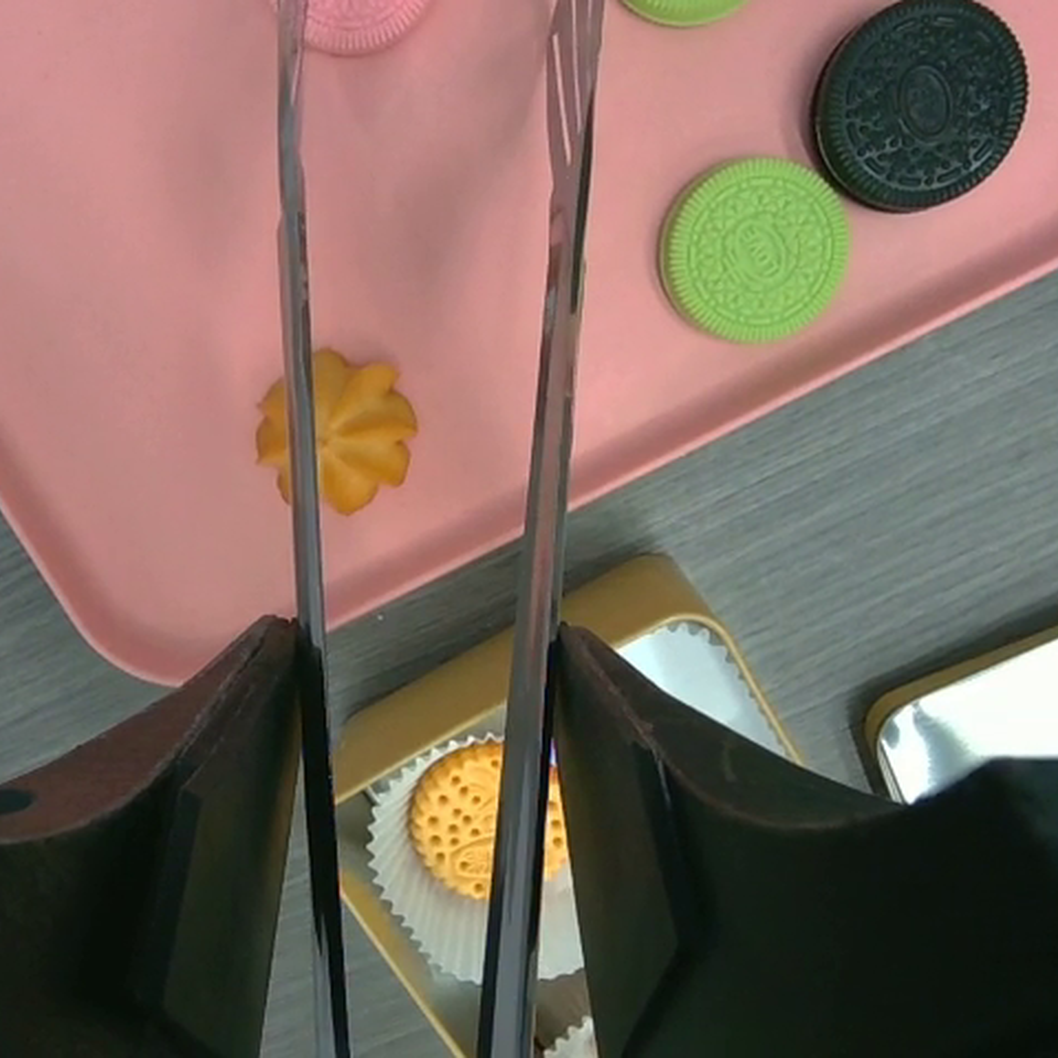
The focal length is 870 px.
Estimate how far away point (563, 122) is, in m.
0.208
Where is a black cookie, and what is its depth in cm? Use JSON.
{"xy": [920, 98], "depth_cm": 19.7}
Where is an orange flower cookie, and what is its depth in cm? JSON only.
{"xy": [455, 794], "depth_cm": 24.6}
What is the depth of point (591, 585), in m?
0.237
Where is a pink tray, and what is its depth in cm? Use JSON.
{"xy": [38, 181], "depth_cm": 22.3}
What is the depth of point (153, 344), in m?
0.232
